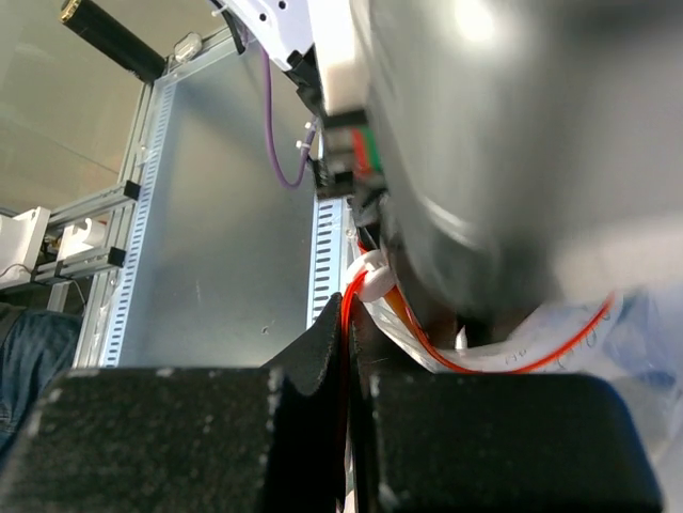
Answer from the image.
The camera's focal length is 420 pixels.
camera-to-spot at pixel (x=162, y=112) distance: 0.759 metres.
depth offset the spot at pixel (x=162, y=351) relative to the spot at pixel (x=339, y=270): 0.101 metres.
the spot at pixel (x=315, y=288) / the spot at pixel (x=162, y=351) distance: 0.249 metres.
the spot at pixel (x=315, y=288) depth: 0.465 metres.
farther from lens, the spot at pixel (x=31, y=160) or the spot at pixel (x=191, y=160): The spot at pixel (x=31, y=160).
